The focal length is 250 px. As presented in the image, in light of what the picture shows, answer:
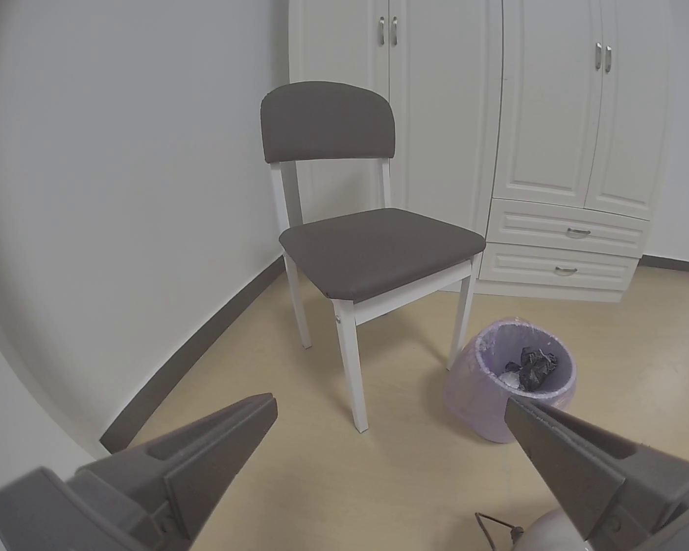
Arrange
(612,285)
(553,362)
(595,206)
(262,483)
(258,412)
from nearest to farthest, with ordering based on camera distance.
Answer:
(258,412) → (553,362) → (262,483) → (595,206) → (612,285)

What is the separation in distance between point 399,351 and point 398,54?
1046 mm

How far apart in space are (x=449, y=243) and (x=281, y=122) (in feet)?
1.58

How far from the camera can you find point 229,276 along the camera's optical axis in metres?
1.03

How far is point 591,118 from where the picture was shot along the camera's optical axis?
55.1cm

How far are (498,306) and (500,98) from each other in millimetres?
830

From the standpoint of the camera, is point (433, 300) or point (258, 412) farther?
point (433, 300)

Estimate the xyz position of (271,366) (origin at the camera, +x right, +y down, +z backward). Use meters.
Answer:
(-0.250, 0.301, -0.818)

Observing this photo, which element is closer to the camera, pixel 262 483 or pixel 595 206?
pixel 262 483

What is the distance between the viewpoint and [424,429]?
0.56 metres

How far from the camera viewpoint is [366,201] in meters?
1.01

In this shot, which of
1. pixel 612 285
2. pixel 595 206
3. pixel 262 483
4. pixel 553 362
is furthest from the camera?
pixel 612 285

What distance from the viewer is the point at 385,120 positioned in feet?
2.20

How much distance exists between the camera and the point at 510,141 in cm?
71.7

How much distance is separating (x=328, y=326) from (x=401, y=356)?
31.3 centimetres

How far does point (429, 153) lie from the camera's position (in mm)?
843

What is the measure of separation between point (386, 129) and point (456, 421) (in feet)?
2.78

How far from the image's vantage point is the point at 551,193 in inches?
29.06

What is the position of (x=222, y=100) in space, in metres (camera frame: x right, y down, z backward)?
(-0.493, -0.663, -0.827)

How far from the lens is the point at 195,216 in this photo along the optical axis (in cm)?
82.9

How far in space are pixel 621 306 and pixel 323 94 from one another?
155.7 cm

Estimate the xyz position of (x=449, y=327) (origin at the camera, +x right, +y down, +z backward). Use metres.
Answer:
(0.394, 0.199, -0.898)

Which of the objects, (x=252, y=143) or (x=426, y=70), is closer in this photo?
(x=426, y=70)
